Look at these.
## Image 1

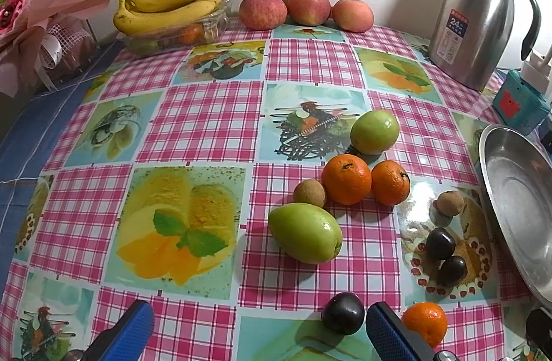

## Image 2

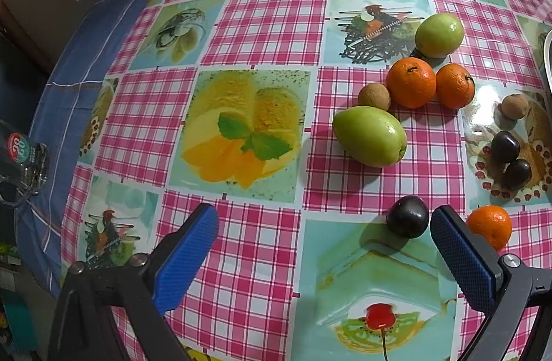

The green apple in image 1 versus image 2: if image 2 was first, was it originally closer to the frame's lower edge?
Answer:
No
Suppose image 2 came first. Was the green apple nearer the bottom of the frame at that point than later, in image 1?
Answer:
No
